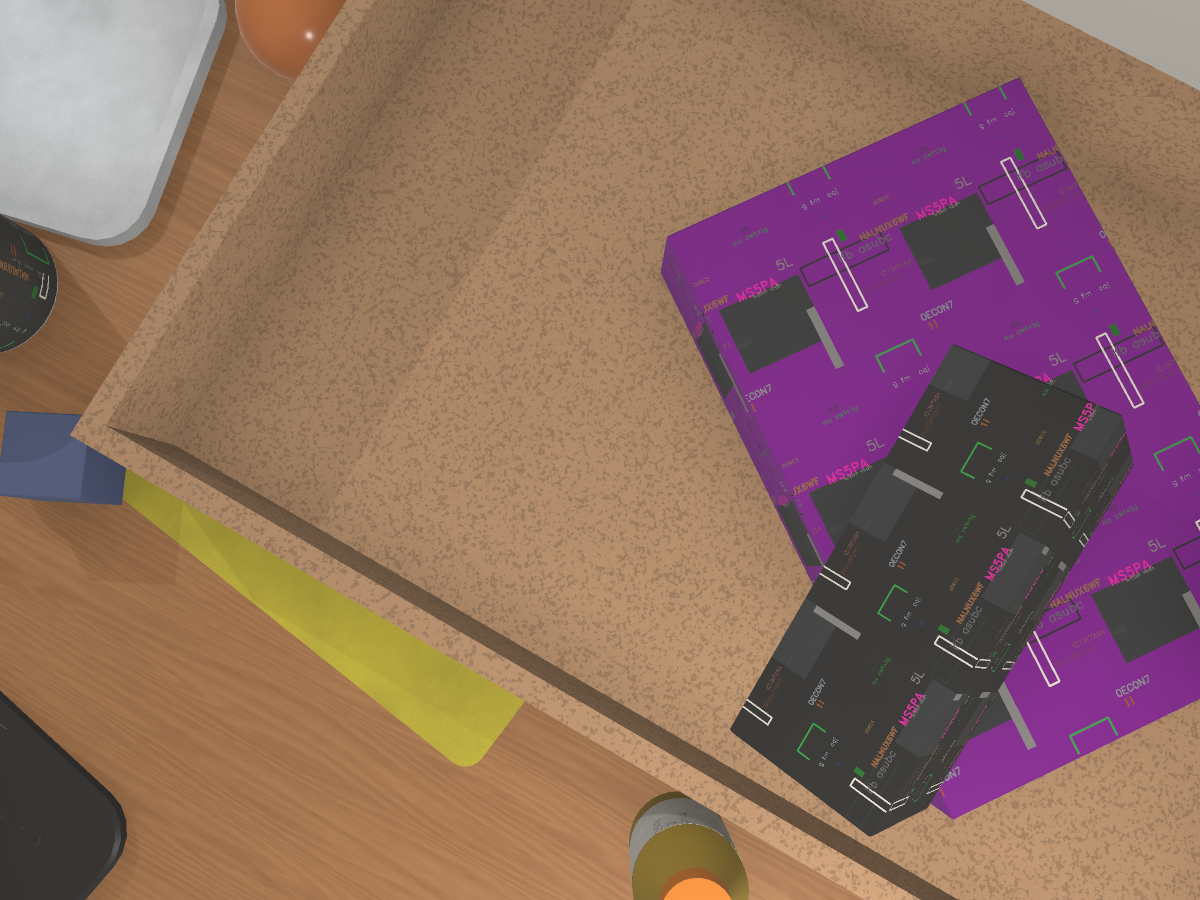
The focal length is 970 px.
[request] How far does the box at (935,588) lie from the point of view of this shot? [cm] Use a full sentence.
[reply] From the lens, the box at (935,588) is about 36.0cm away.
[request] Estimate how far from the lens the cube at (55,462) is. [cm] Use a full sentence.
[reply] Measured from the camera, the cube at (55,462) is 47.1cm away.
[request] Tell me the distance from the viewpoint to pixel (1183,755). [cm] Use a full sentence.
[reply] Seen from the camera, pixel (1183,755) lies at a depth of 48.7cm.
[request] Which has more distance from the camera: pixel (799,29) or pixel (1091,410)? Use a full sentence.
[reply] Depth comparison of pixel (1091,410) and pixel (799,29): the farther is pixel (799,29).
[request] Distance of pixel (1185,319) from the lens? [cm] Use a full sentence.
[reply] Judging by eye, pixel (1185,319) is 51.5cm from the camera.
[request] Estimate the distance between the camera and pixel (877,79). [cm] Use a full sentence.
[reply] The z-distance from the camera to pixel (877,79) is 53.3cm.
[request] i need the depth for pixel (20,283)
[cm] Use a full sentence.
[reply] Measured from the camera, pixel (20,283) is 48.9cm away.
[request] Let me know the depth of pixel (138,839). [cm] Use a full sentence.
[reply] Along the camera's viewing axis, pixel (138,839) is 49.0cm out.
